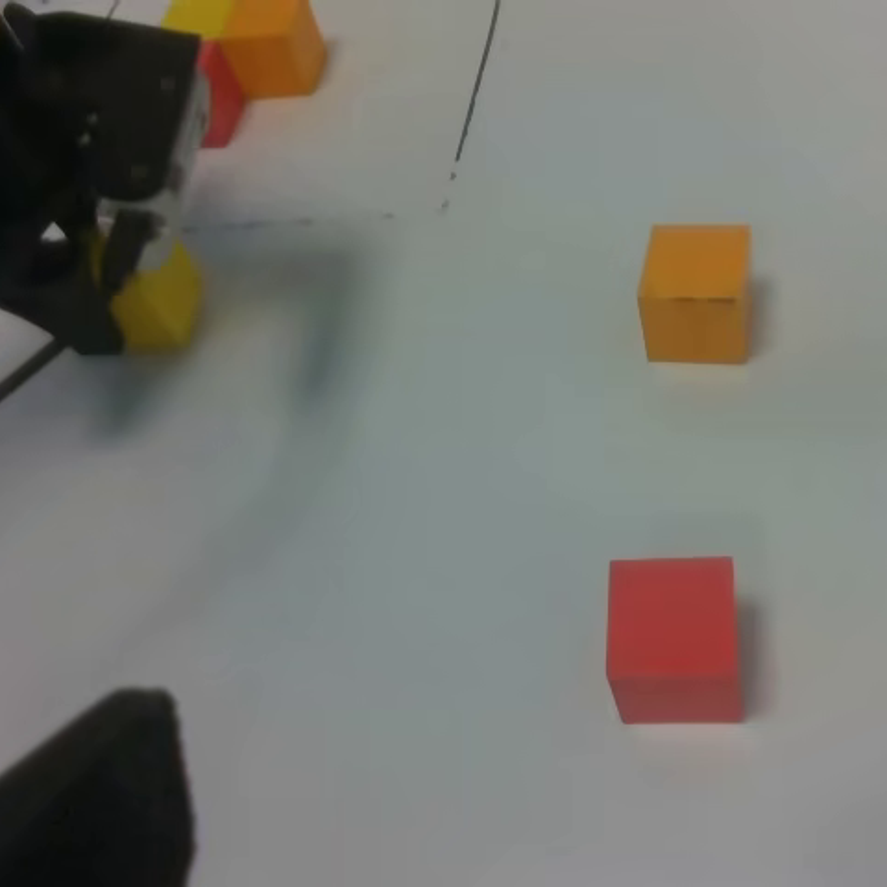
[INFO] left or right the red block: right
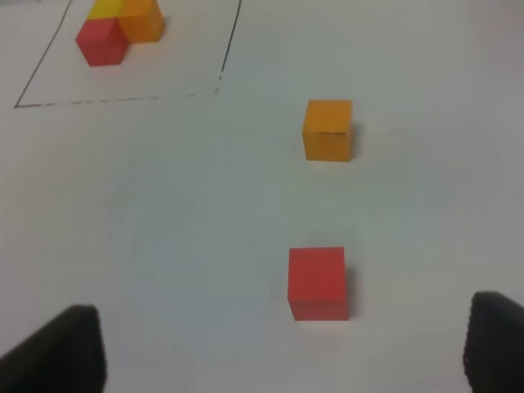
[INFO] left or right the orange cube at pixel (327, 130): right
